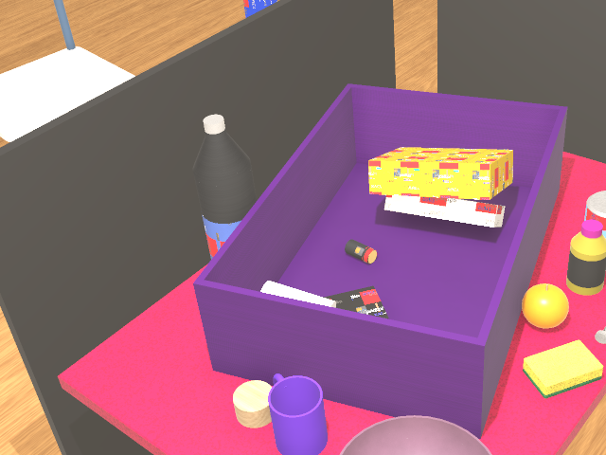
farther target (the cylinder at (252, 404), the spot at pixel (349, 197)): The spot at pixel (349, 197)
farther target (the battery at (361, 251), the spot at pixel (238, 327)): The battery at (361, 251)
farther target (the spot at pixel (530, 272), the spot at pixel (565, 37)): The spot at pixel (565, 37)
estimated depth of the box at (448, 209): 1.40 m
